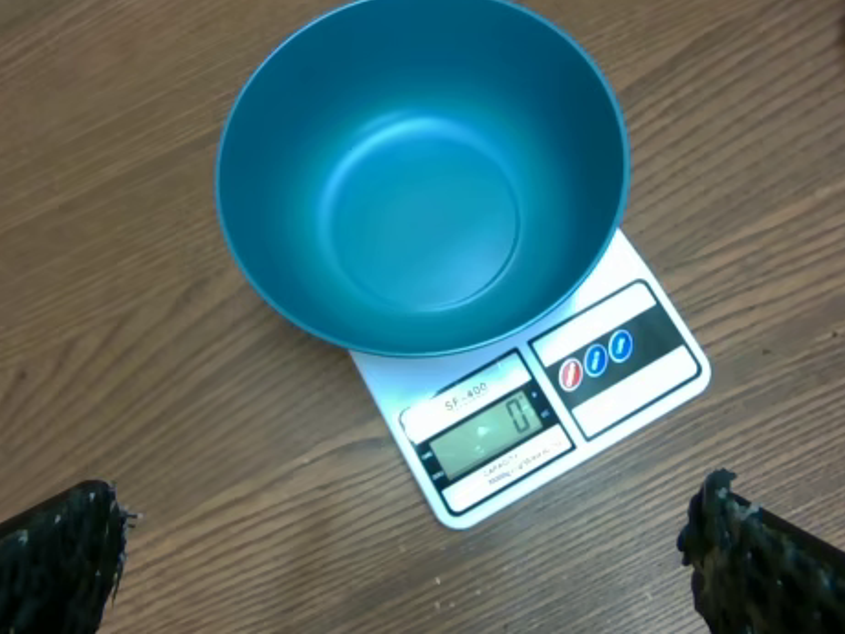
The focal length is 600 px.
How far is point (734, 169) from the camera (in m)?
0.34
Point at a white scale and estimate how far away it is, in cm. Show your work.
Pixel: (503, 413)
Edges: (398, 446), (669, 303)
Size in the image = √((669 − 398)² + (446 − 303)²) = 306 px
True size ≈ 15.1 cm
Depth = focal length × true size ÷ size in the image = 600 × 15.1 ÷ 306 = 29.6 cm
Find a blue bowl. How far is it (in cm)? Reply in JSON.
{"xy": [424, 165], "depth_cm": 30.9}
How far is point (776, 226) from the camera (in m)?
0.32
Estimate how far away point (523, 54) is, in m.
0.27
